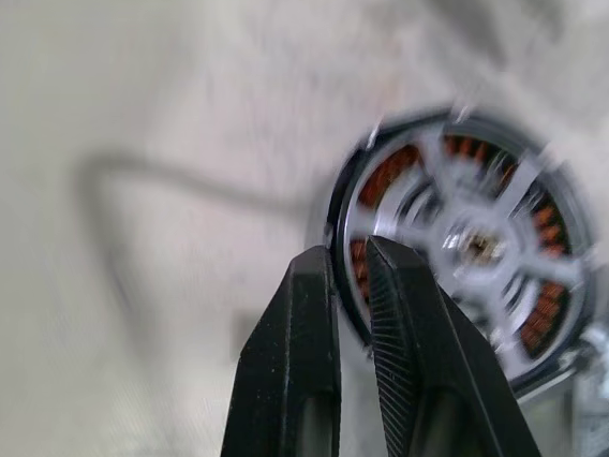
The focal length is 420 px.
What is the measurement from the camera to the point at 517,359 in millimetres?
132

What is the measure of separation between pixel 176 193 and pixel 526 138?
4.90 inches

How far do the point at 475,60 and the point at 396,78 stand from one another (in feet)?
0.144

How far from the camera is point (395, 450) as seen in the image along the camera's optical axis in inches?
2.87

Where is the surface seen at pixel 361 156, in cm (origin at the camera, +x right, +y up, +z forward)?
(1.8, 2.3, 13.2)

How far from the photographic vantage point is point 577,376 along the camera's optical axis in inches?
5.67

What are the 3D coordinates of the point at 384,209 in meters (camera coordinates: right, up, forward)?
(0.024, 0.006, 0.129)

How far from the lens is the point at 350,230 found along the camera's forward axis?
12.4cm

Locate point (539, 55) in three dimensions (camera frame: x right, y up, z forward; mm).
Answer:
(115, 85, 203)

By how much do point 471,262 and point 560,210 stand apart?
0.136ft

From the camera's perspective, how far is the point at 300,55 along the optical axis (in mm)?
172

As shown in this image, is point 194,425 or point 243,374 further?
point 194,425

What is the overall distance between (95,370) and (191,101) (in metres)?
0.096

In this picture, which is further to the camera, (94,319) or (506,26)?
(506,26)

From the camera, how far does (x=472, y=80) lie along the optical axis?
18.9 centimetres

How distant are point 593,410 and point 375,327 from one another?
0.363 ft

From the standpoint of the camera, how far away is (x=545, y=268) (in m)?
0.140

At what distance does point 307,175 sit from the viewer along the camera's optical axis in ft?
0.522

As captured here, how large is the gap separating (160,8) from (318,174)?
0.088 m

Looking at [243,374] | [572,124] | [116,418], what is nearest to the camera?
[243,374]

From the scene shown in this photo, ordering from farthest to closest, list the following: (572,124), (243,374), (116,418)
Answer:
1. (572,124)
2. (116,418)
3. (243,374)

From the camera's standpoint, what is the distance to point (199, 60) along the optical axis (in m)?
0.160

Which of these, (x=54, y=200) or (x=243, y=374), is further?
(x=54, y=200)
